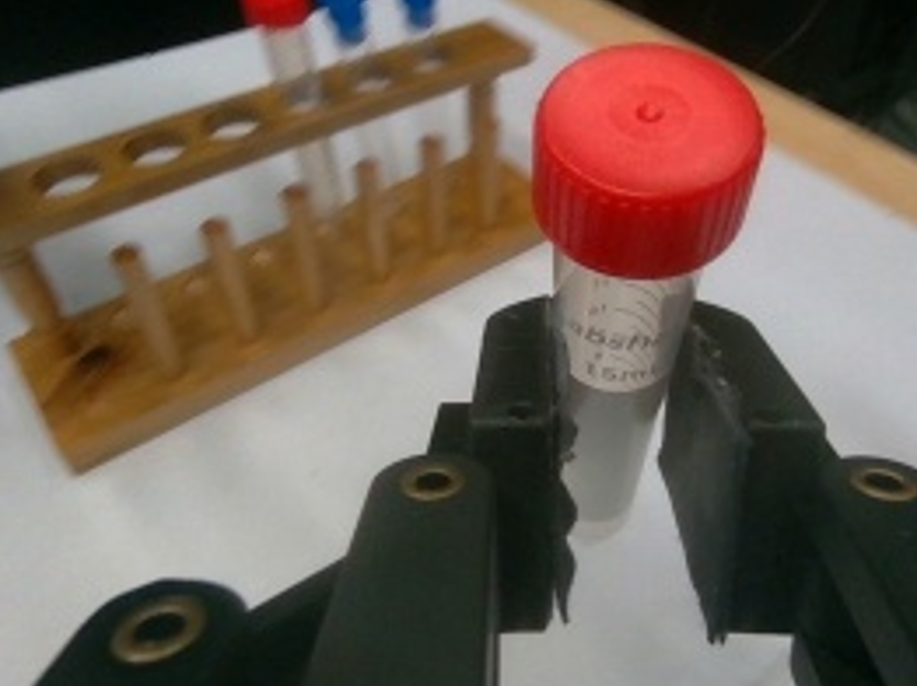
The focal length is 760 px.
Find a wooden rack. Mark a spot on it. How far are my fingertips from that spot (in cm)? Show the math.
Where the fingertips would meet: pixel (597, 369), depth ≈ 11.2 cm
Wooden rack: pixel (134, 362), depth ≈ 29.1 cm
Ahead = object depth − fingertip depth = 29.1 − 11.2 = 17.9 cm
Right of the fingertips ≈ -16.4 cm
Down from the fingertips ≈ 0.8 cm
Distance = √(ahead² + right² + down²) = √(17.9² + (-16.4)² + 0.8²) = 24.3 cm
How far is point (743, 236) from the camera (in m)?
0.390
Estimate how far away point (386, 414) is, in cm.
29.9
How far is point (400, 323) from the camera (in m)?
0.334
